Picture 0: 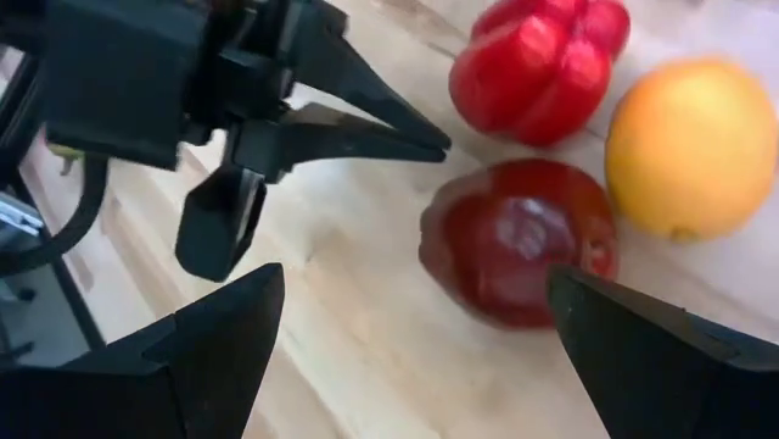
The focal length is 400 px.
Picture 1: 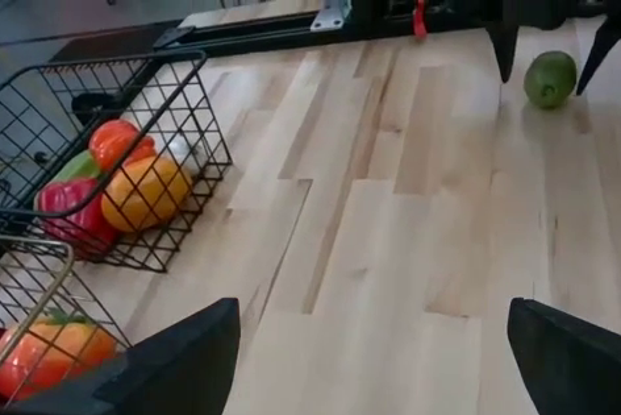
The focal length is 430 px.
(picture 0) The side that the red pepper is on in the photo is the right.
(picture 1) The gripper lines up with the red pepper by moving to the left.
